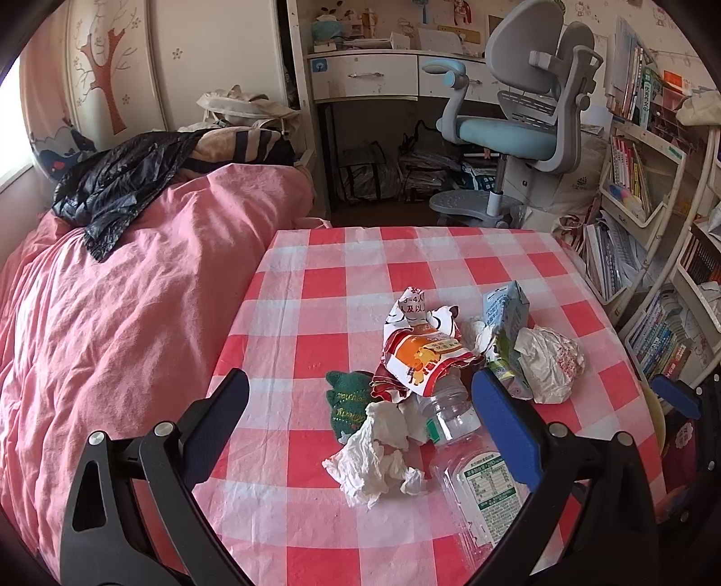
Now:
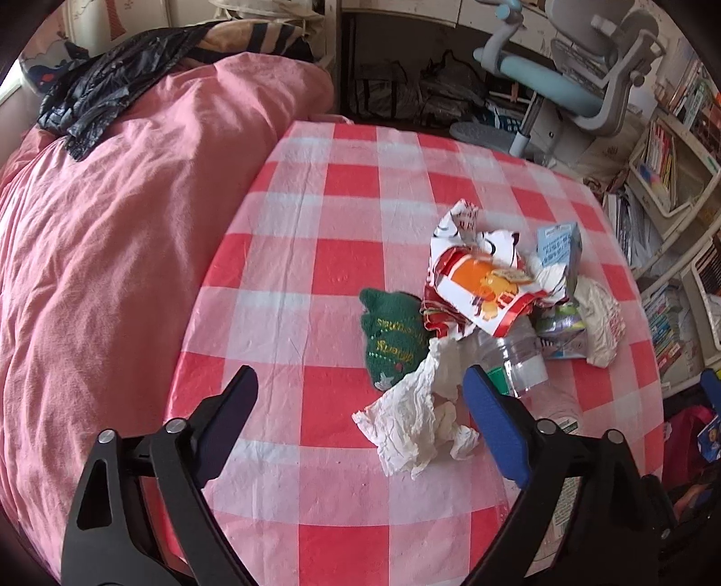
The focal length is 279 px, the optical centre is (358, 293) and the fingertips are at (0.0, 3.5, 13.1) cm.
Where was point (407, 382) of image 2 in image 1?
[355, 435]
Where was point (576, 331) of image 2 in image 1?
[508, 380]
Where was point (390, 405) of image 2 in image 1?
[346, 453]
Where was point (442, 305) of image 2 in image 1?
[389, 377]
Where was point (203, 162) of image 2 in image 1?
[205, 276]
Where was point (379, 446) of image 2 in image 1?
[341, 484]
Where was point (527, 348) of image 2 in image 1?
[458, 401]
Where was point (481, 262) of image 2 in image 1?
[418, 338]
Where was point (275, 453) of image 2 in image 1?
[269, 493]
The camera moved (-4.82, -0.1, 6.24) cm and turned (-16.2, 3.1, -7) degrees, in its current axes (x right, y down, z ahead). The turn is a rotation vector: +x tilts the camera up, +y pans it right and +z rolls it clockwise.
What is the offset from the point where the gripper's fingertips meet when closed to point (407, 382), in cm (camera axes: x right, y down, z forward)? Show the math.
In image 1: (355, 435)
Lens distortion: small
Corrected for the turn = (355, 435) rotated by (16.2, -3.1, 7) degrees = (330, 344)
Shift in x = 330 - 407 = -77 px
Pixels from centre = 330 - 358 = -28 px
Depth = (focal length × move right - pixels from centre × move ahead) / shift = (279 × (-4.82) - (-28) × 6.24) / (-77) = (-1344.78 - (-174.72)) / (-77) = -1170.06 / (-77) = 15.2 cm
Right of the camera ≈ 2.8 cm
Down from the camera ≈ 5.1 cm
Offset = (right, down, depth) - fingertips = (2.8, 5.1, 15.2) - (0.0, 3.5, 13.1) = (2.8, 1.6, 2.1) cm
Would the fingertips close on that exact spot? no
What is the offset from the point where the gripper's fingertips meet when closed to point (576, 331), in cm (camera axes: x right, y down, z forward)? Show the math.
In image 1: (508, 380)
Lens distortion: too large to triangulate
Depth by eye ≈ 14.7 cm
Right of the camera ≈ 15.0 cm
Down from the camera ≈ 2.6 cm
Offset = (right, down, depth) - fingertips = (15.0, 2.6, 14.7) - (0.0, 3.5, 13.1) = (15.0, -0.9, 1.6) cm
Would the fingertips close on that exact spot? no
